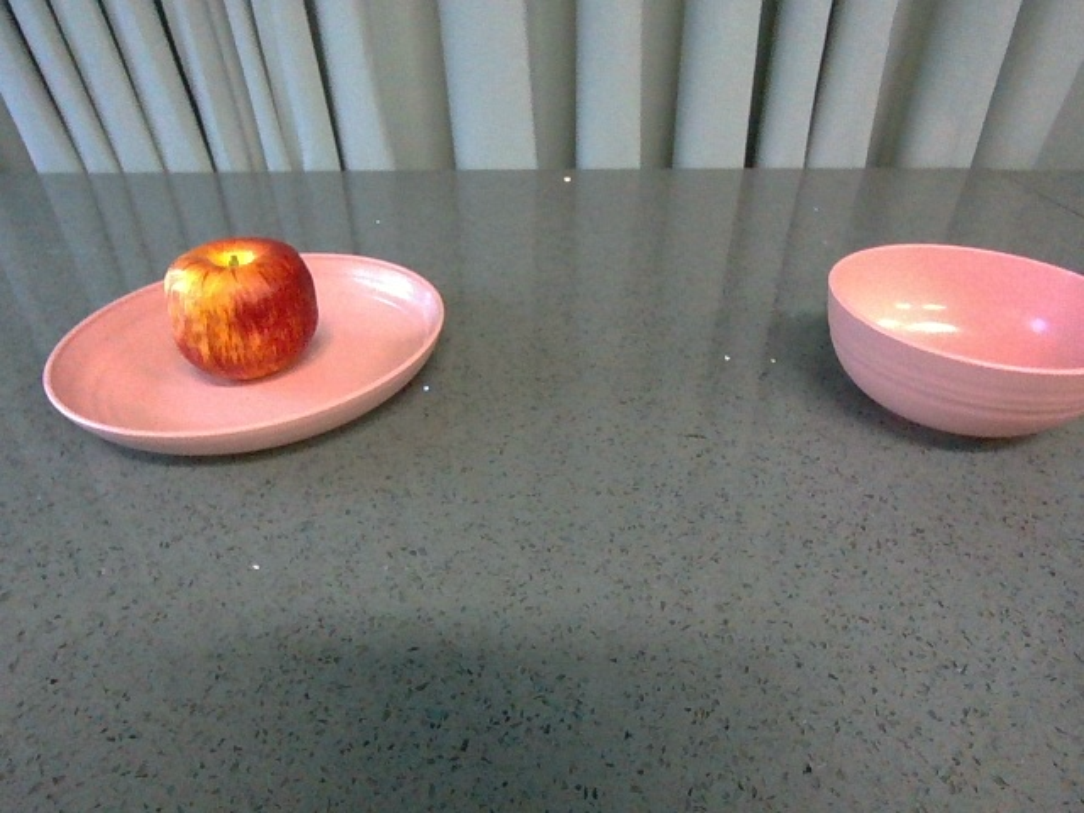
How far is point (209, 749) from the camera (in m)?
0.193
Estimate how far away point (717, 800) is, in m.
0.182
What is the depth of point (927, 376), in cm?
27.7
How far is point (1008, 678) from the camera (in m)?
0.211
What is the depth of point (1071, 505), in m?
0.277
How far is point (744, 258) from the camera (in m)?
0.515
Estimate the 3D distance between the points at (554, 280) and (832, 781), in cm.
35.3
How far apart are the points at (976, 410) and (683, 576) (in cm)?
14.5
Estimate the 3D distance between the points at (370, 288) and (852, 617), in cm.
31.8
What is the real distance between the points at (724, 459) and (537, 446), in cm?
8.6
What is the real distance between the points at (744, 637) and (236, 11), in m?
0.710
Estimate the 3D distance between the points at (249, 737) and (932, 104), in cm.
79.4
